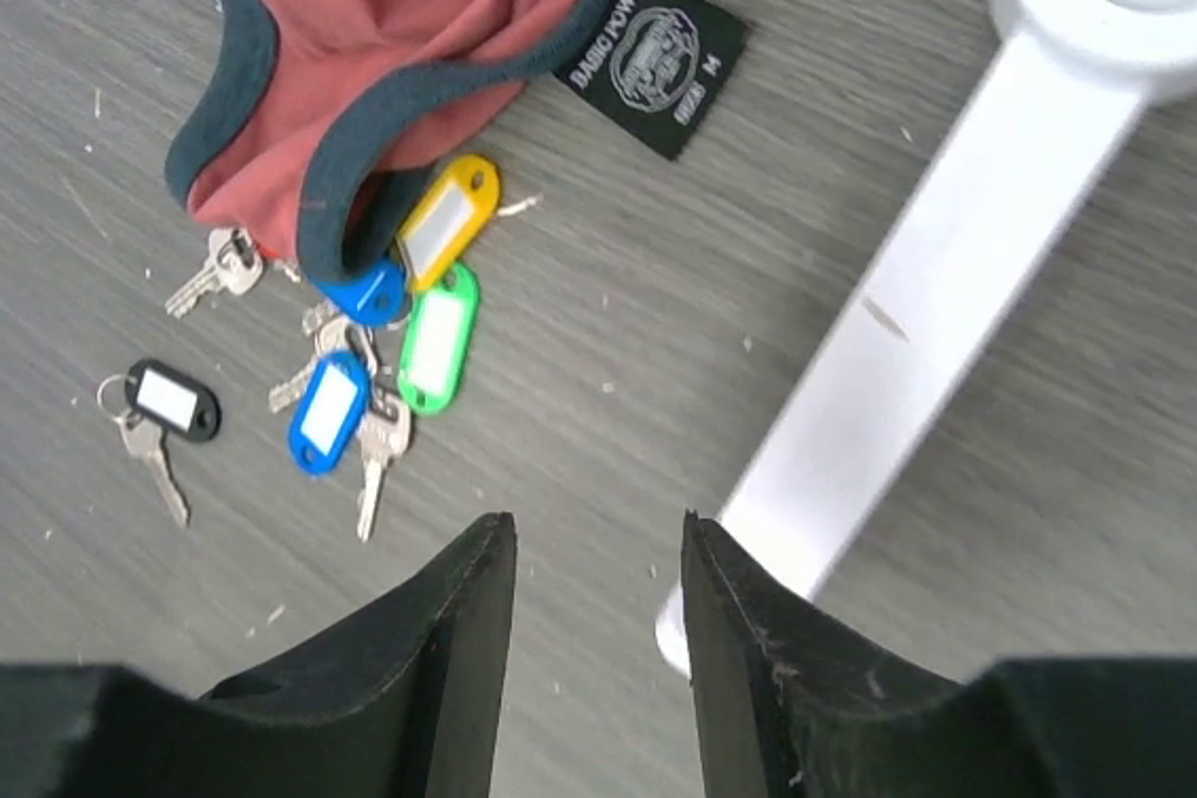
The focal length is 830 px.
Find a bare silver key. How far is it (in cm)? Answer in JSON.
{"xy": [142, 434], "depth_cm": 32.4}
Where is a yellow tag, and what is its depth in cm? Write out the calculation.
Location: (462, 197)
Opposite edges: (407, 266), (492, 164)
Apparent span = √((492 − 407)² + (266 − 164)²) = 133 px
Actual span ≈ 4.1 cm
Depth = focal length × actual span / apparent span = 830 × 4.1 / 133 = 25.6 cm
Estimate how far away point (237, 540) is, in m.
0.312
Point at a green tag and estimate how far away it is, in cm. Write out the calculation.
Location: (447, 307)
Opposite edges: (418, 410), (457, 265)
Apparent span = √((457 − 418)² + (410 − 265)²) = 150 px
Actual span ≈ 4.7 cm
Depth = focal length × actual span / apparent span = 830 × 4.7 / 150 = 26.0 cm
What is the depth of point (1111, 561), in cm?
19.1
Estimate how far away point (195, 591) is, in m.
0.326
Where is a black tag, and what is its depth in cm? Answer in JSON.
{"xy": [658, 60], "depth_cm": 21.7}
